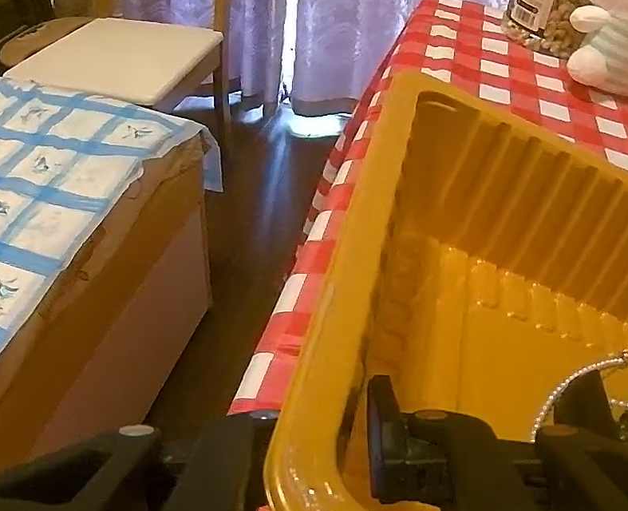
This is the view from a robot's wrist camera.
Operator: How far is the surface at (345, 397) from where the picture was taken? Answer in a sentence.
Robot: The surface at (345, 397) is at a depth of 11.9 cm.
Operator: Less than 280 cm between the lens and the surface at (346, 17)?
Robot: Yep
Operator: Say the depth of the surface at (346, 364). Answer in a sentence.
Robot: The surface at (346, 364) appears at a camera distance of 12.6 cm.
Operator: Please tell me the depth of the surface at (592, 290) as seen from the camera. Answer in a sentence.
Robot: The surface at (592, 290) lies at roughly 26.4 cm from the camera.
